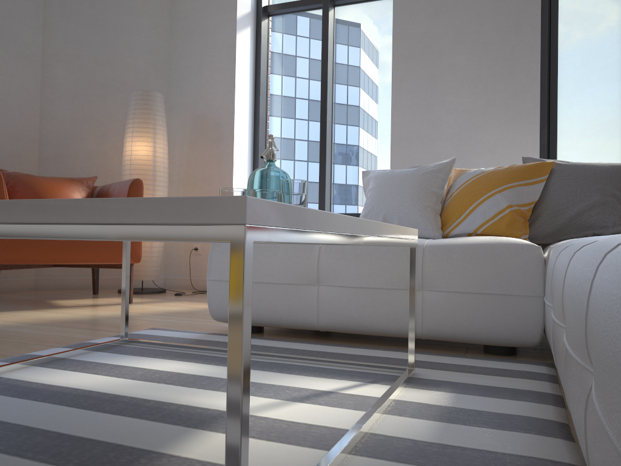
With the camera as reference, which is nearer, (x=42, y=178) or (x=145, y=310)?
(x=145, y=310)

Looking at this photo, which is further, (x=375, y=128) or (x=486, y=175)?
(x=375, y=128)

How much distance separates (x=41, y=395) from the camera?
4.27 feet

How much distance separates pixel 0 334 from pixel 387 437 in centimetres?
182

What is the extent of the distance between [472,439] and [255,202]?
73 cm

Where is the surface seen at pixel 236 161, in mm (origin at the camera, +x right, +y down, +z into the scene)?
(-609, -594, 4442)

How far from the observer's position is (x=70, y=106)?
14.2ft

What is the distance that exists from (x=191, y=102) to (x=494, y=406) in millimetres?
3884

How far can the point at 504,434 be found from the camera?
43.1 inches

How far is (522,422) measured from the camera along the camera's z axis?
1176 mm

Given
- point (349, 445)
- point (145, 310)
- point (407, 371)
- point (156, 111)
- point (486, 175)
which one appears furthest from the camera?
point (156, 111)

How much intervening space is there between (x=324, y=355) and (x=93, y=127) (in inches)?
133

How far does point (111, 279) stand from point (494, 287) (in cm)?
342

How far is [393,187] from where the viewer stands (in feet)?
8.93

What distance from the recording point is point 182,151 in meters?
4.57

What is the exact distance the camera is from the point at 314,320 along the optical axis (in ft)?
7.03

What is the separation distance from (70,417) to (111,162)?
3619 mm

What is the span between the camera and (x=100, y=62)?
4.43 meters

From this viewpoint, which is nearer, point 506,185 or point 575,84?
point 506,185

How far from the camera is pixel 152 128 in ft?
13.4

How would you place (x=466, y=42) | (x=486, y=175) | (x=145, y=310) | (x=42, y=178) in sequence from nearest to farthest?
(x=486, y=175)
(x=145, y=310)
(x=42, y=178)
(x=466, y=42)

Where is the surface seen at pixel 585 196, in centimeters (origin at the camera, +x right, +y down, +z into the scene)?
(122, -16, 239)

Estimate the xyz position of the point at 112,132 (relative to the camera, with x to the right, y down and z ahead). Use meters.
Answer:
(-1.64, -0.83, 4.45)
